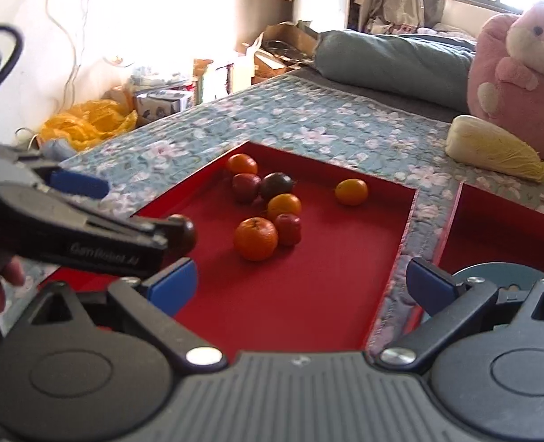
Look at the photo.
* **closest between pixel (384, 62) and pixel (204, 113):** pixel (204, 113)
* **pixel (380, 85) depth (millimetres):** 765
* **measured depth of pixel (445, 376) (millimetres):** 49
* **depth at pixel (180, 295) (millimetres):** 120
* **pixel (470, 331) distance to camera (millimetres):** 69
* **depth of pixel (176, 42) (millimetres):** 1794
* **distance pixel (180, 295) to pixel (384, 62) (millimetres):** 810
